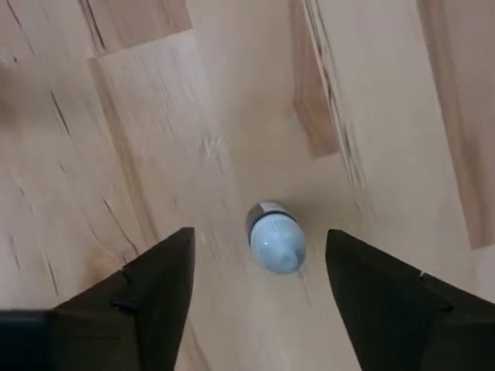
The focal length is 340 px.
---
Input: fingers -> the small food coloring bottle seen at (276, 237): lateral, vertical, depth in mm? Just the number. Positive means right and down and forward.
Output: +2, -7, -6
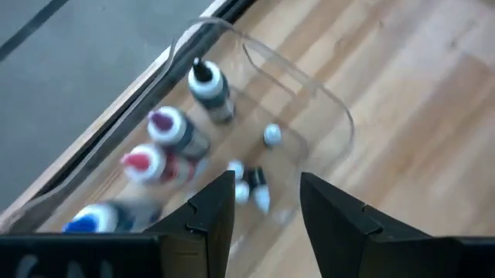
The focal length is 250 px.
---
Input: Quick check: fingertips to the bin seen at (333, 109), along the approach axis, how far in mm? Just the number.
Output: 196
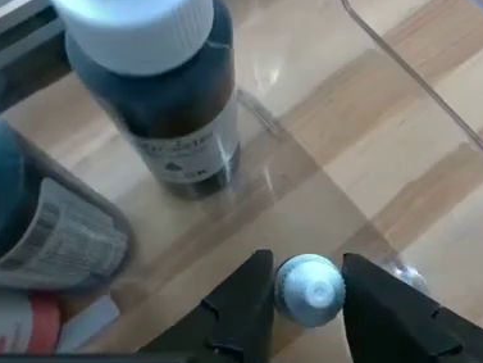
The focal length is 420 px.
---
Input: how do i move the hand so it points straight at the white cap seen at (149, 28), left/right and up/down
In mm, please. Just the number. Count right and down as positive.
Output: -34, -59
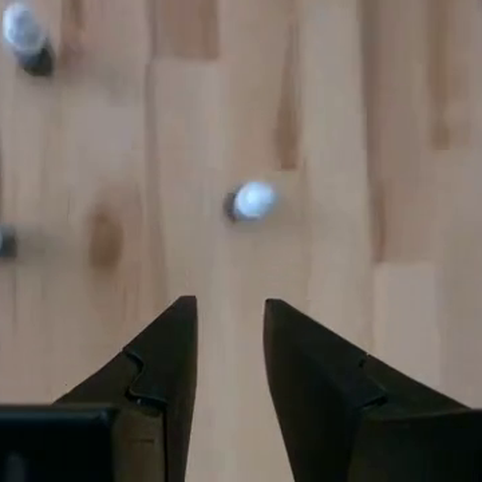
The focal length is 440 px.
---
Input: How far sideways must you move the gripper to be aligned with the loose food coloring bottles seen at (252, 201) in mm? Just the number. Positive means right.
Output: +15
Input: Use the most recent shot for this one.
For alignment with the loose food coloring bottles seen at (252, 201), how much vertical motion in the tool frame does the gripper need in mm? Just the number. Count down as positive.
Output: -4
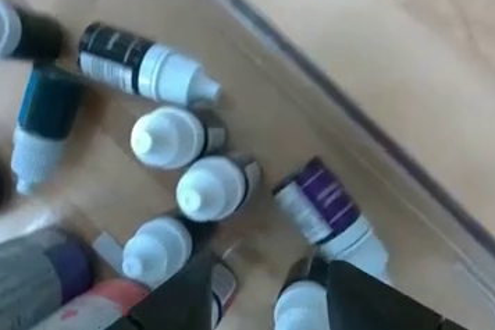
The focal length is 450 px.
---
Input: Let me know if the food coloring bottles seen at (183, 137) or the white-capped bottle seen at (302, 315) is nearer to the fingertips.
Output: white-capped bottle
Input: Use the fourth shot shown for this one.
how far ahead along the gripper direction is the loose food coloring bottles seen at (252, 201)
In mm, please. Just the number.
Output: 106
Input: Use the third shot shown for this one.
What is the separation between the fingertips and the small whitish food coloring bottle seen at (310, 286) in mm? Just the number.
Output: 11
